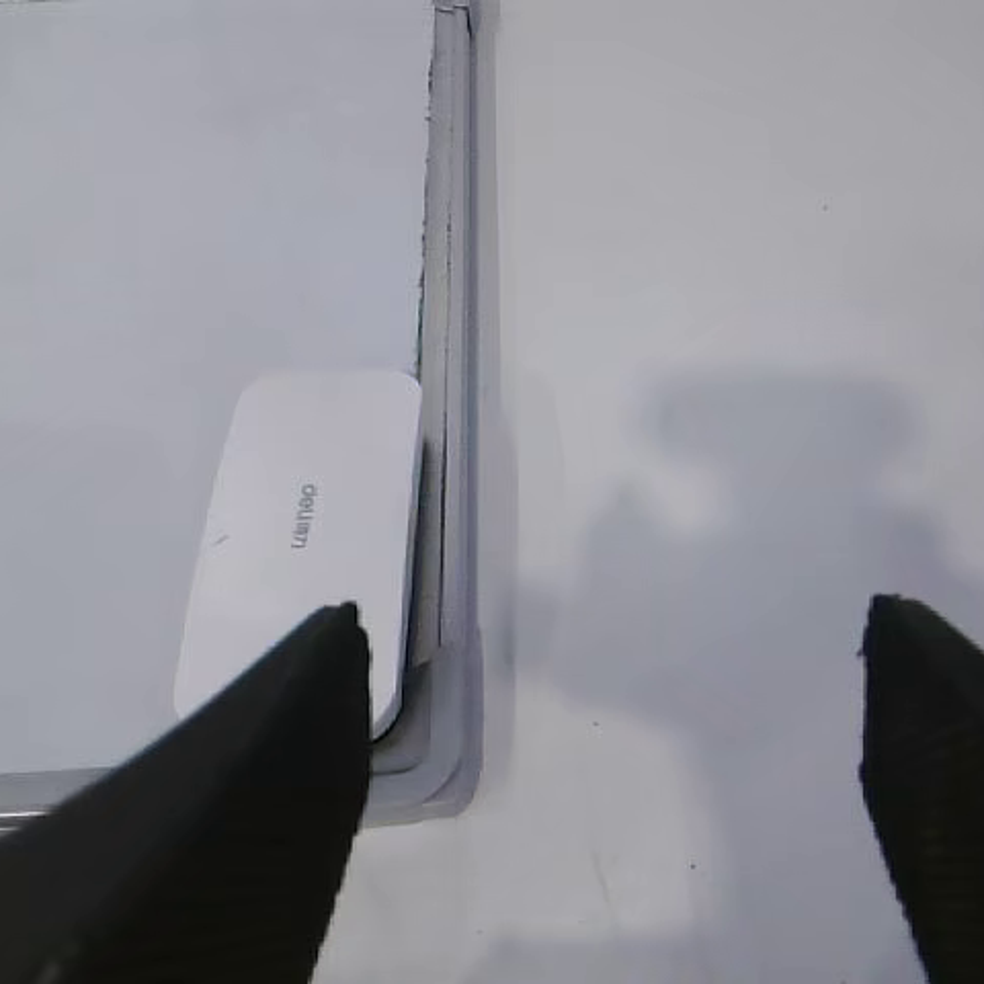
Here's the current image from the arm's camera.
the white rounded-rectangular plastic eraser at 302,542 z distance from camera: 11 inches
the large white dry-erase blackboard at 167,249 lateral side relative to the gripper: left
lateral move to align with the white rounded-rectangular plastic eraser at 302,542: left: 3 inches
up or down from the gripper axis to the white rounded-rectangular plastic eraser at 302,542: down
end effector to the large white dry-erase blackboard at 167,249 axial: 13 inches
